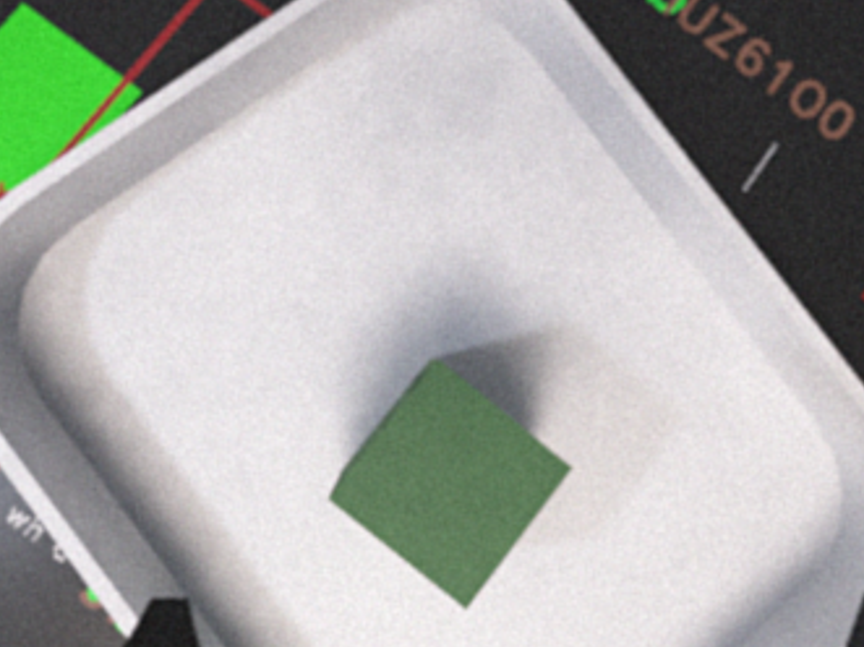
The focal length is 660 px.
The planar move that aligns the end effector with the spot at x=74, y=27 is sixteen centimetres to the left and seven centimetres up.
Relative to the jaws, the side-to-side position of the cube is one centimetre to the left.
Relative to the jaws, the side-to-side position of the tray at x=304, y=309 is seven centimetres to the left.
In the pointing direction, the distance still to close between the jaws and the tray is seventeen centimetres.
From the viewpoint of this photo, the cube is twenty centimetres away.
